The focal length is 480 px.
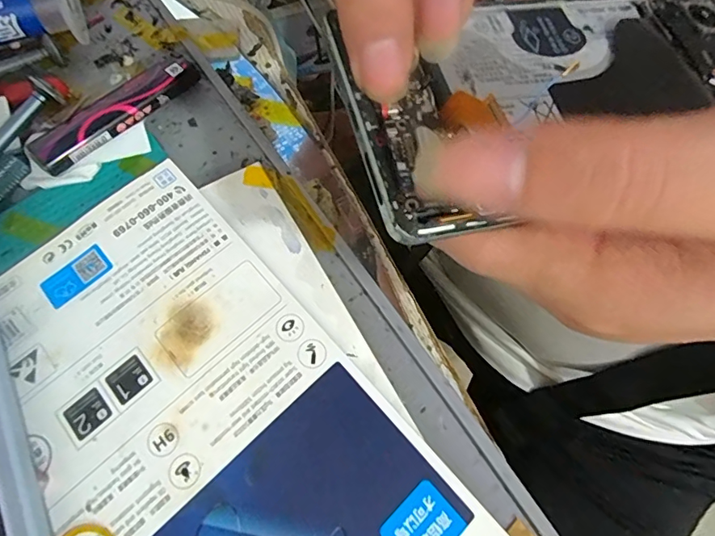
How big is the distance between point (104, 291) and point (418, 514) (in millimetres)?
135

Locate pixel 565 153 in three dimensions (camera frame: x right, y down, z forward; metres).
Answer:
(0.039, -0.022, 0.089)

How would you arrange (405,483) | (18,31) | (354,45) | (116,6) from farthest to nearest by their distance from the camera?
(116,6) → (18,31) → (405,483) → (354,45)

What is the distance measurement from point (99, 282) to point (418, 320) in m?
0.125

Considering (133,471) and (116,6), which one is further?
(116,6)

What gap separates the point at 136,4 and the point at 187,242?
0.509 ft

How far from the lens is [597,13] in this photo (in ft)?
0.497

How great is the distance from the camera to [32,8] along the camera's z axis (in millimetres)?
216

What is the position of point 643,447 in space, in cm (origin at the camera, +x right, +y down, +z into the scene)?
(20.5, 12.6, 36.8)

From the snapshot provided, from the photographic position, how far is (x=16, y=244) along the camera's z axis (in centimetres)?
19.9

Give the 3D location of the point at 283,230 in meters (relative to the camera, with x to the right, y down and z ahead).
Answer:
(-0.030, -0.017, 0.197)

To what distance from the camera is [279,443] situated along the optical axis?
168 millimetres

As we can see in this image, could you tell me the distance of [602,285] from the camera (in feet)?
0.363

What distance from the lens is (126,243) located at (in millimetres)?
189

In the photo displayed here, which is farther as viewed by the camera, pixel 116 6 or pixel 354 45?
pixel 116 6

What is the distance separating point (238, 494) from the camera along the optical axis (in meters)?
0.163

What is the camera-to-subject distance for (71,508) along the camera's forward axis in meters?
0.161

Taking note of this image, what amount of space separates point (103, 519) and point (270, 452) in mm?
55

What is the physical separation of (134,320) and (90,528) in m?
0.066

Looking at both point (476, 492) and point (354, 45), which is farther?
point (476, 492)

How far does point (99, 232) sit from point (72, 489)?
0.091 meters

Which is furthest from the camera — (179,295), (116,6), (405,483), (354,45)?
(116,6)

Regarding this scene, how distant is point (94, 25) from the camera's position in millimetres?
242
